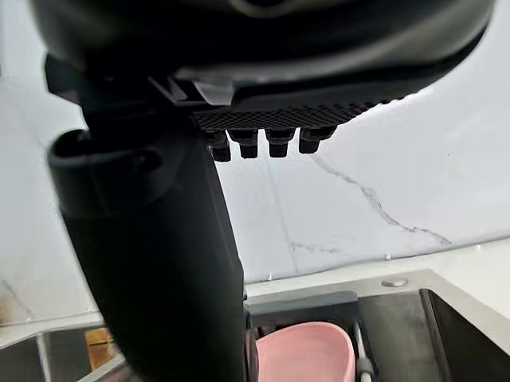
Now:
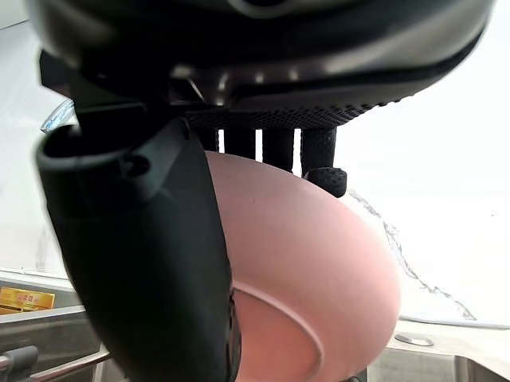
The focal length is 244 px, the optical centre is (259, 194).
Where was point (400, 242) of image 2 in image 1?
[378, 199]
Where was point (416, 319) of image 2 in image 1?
[404, 256]
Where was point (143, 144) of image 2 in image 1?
on the gripper
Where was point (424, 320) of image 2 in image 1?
[411, 255]
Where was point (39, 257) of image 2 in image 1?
hidden
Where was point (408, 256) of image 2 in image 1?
[387, 209]
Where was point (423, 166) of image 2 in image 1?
[383, 129]
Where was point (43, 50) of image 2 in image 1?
on the gripper
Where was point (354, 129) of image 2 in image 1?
hidden
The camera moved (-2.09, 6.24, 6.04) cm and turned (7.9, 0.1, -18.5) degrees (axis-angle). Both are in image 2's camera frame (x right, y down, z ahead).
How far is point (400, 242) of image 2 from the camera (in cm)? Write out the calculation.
Same point in image 1: (378, 199)
Lens distortion: small
Corrected for the turn = (378, 199) rotated by (-7.9, -0.1, 18.5) degrees = (367, 271)
Shift in x = 367 - 400 = -33 px
Pixels from centre = 367 - 259 = 108 px
Depth = (focal length × move right - pixels from centre × move ahead) / shift = (244 × (-2.09) - 108 × 6.04) / (-33) = (-509.96 - 652.32) / (-33) = -1162.28 / (-33) = 35.2 cm
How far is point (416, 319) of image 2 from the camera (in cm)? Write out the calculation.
Same point in image 1: (404, 256)
Lens distortion: small
Corrected for the turn = (404, 256) rotated by (-7.9, -0.1, 18.5) degrees = (378, 339)
Shift in x = 378 - 416 = -38 px
Pixels from centre = 378 - 259 = 119 px
Depth = (focal length × move right - pixels from centre × move ahead) / shift = (244 × (-2.09) - 119 × 6.04) / (-38) = (-509.96 - 718.76) / (-38) = -1228.72 / (-38) = 32.3 cm
